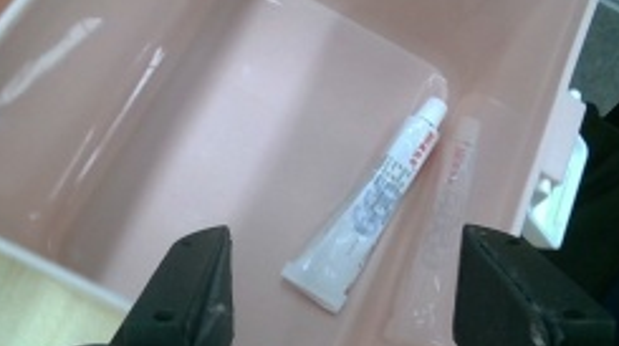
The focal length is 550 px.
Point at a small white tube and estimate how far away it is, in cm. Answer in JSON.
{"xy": [367, 213], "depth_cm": 27.5}
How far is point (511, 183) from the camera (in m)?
0.184
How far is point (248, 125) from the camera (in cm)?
28.7
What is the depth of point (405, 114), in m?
0.309
